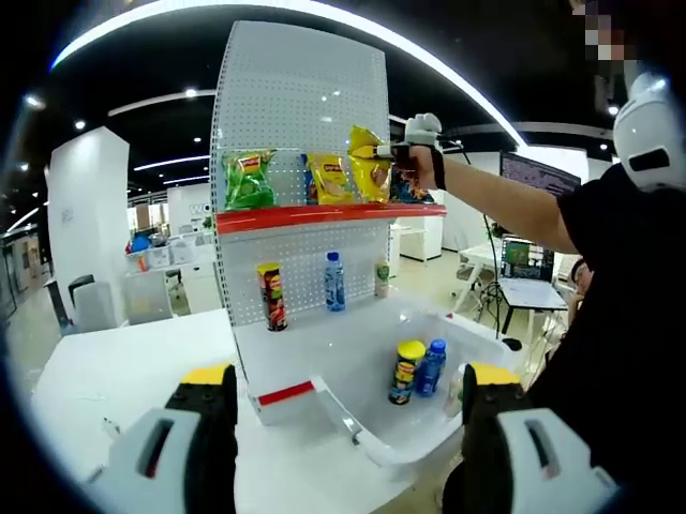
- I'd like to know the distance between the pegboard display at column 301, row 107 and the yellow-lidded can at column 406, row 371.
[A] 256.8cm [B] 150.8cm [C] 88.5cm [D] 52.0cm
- C
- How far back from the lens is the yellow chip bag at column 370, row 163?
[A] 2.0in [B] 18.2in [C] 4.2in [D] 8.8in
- B
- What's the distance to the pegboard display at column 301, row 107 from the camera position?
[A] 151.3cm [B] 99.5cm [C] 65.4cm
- C
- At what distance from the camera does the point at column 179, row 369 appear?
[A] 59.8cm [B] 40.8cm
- A
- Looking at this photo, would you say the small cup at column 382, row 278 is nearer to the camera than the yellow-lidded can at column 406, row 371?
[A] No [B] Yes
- A
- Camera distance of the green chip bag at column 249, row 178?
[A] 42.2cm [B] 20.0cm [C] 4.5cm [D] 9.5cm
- A
